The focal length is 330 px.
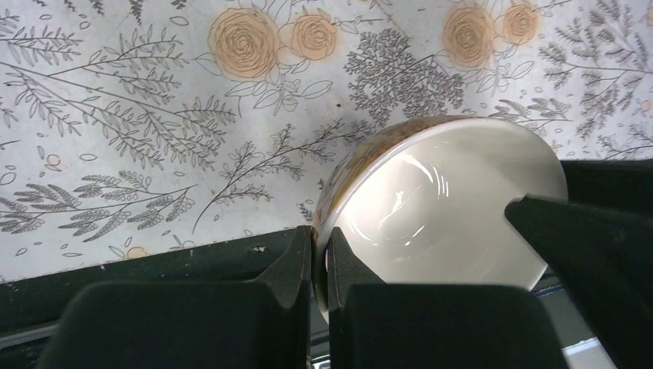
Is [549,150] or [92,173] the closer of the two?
[549,150]

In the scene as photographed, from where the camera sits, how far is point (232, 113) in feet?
0.634

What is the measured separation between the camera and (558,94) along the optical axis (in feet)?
0.802

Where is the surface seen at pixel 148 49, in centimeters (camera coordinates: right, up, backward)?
(-9.7, 7.5, -17.8)

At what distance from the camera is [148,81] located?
0.591 ft

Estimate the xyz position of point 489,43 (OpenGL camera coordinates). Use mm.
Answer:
(110, 99, -224)

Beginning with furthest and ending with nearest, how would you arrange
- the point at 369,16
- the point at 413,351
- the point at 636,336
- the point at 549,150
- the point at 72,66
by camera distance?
the point at 369,16 → the point at 72,66 → the point at 549,150 → the point at 636,336 → the point at 413,351

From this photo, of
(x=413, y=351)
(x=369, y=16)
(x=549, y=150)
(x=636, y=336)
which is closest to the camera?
(x=413, y=351)

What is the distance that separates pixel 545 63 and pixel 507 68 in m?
0.033

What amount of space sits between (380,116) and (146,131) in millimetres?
139

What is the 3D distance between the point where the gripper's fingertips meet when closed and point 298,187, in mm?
65

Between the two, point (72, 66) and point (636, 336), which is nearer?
point (636, 336)

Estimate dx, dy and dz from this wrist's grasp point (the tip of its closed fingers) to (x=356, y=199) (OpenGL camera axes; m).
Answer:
(0.017, 0.013, -0.025)

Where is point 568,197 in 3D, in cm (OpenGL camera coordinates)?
(11.3, -0.5, -15.3)

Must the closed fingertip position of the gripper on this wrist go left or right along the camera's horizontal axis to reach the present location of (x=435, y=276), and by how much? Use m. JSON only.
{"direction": "right", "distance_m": 0.061}

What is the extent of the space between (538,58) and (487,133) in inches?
6.02

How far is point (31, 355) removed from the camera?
190 mm

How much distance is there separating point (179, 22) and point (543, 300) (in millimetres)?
331

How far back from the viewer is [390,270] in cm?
18.1

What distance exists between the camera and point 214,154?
0.638 feet

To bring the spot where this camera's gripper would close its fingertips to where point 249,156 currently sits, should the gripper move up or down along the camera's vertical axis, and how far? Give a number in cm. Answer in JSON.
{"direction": "up", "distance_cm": 3.8}

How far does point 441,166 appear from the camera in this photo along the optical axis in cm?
17.3

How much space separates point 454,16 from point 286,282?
0.697ft

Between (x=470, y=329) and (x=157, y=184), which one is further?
(x=157, y=184)

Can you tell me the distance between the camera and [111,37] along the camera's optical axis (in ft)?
0.567

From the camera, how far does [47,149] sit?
174 millimetres

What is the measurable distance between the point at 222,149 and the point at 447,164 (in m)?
0.127
